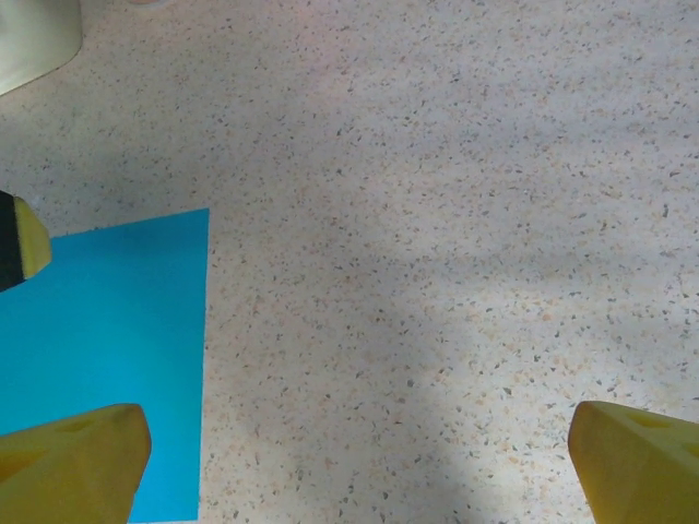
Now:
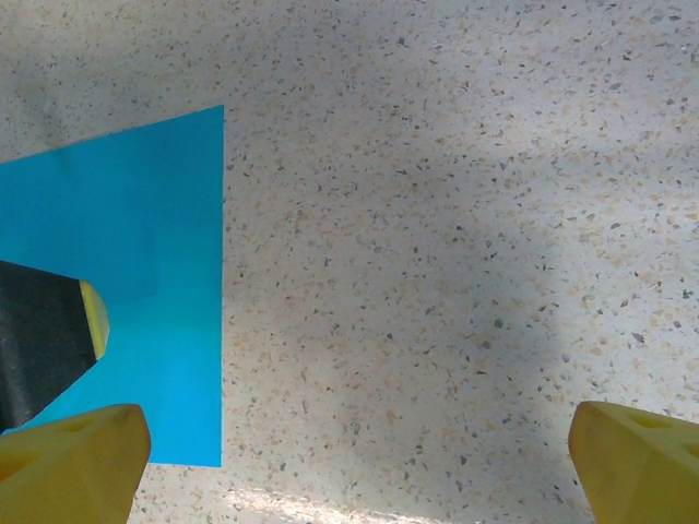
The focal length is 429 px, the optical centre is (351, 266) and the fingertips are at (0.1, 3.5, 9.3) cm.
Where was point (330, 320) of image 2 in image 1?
[280, 384]
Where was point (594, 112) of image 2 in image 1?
[472, 230]
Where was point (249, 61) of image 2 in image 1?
[221, 177]
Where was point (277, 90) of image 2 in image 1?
[243, 200]
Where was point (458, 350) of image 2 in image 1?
[380, 406]
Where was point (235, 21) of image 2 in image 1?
[211, 146]
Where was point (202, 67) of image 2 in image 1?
[181, 178]
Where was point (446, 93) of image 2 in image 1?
[371, 211]
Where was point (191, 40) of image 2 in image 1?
[173, 157]
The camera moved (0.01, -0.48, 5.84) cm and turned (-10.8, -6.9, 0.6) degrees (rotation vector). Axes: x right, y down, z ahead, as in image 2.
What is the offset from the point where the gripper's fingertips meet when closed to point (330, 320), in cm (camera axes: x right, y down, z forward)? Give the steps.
Match in image 1: (280, 384)
Lens distortion: small
With the camera's turn undone = (280, 384) rotated by (10.8, 6.9, -0.6) degrees = (335, 300)
Disparity in y = 300 - 320 = -20 px
Pixels from centre = 300 - 266 = 34 px
Depth = (focal length * move down - pixels from centre * move ahead) / disparity = (429 * (-0.48) - 34 * 5.84) / (-20) = (-205.92 - 198.56) / (-20) = -404.48 / (-20) = 20.2 cm
Right of the camera = (x - centre x) * depth / focal length = (330 - 351) * 20.2 / 429 = -1.0 cm
Down from the camera = (y - centre y) * depth / focal length = (320 - 266) * 20.2 / 429 = 2.5 cm
From the fingertips = (right, down, depth) - fingertips = (-1.0, 2.5, 20.2) - (0.1, 3.5, 9.3) = (-1.1, -1.0, 10.9) cm
If I closed now, would that point be between the fingertips? no
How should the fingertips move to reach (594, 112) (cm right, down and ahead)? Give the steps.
Match in image 1: (472, 230)
Lens distortion: small
With the camera's turn undone = (472, 230) rotated by (10.8, 6.9, -0.6) degrees = (535, 141)
Disparity in x = 535 - 594 = -59 px
Pixels from centre = 535 - 351 = 184 px
Depth = (focal length * move right - pixels from centre * move ahead) / disparity = (429 * 0.01 - 184 * 5.84) / (-59) = (4.29 - 1074.56) / (-59) = -1070.27 / (-59) = 18.1 cm
Right of the camera: about 10.4 cm
Down from the camera: about -6.6 cm
From the fingertips = (right, down, depth) - fingertips = (10.4, -6.6, 18.1) - (0.1, 3.5, 9.3) = (10.3, -10.1, 8.8) cm
If I closed now, would that point be between the fingertips? no
